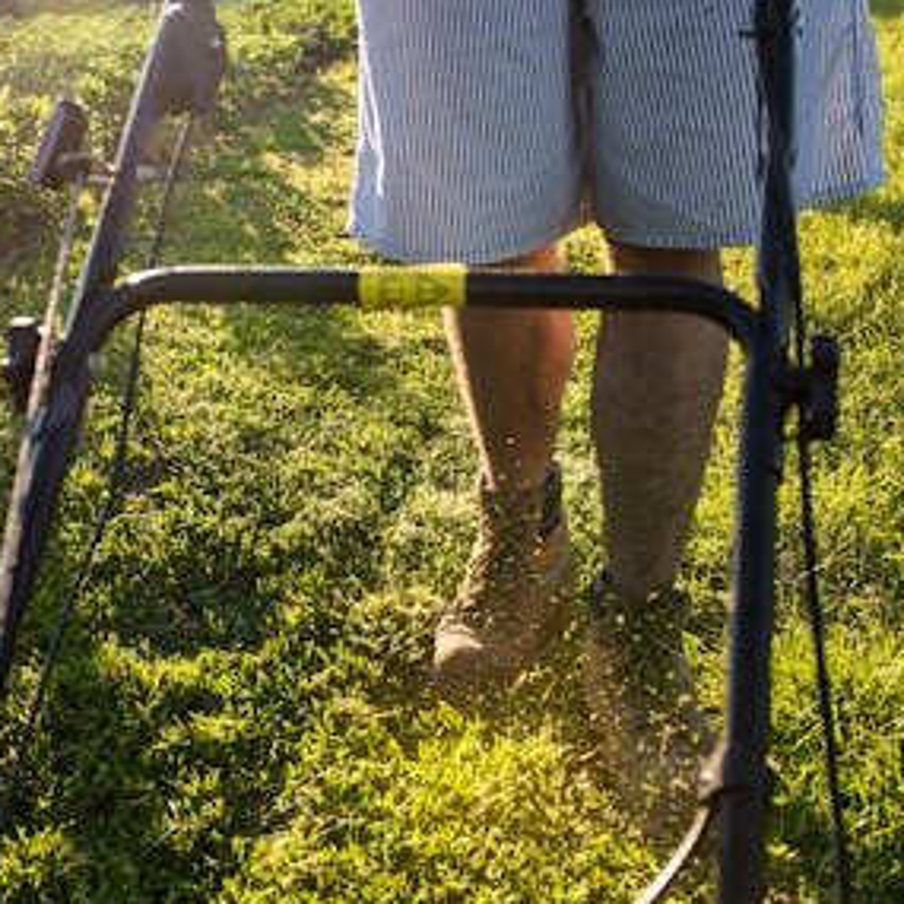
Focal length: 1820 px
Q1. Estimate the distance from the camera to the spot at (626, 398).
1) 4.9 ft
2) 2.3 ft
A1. 1

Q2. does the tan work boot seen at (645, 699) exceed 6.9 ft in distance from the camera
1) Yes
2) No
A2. 2

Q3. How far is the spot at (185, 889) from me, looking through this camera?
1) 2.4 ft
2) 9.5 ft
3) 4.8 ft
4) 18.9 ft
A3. 3

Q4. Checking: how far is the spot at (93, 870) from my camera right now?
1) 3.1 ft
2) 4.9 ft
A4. 2

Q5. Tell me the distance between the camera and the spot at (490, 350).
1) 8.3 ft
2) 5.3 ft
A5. 2

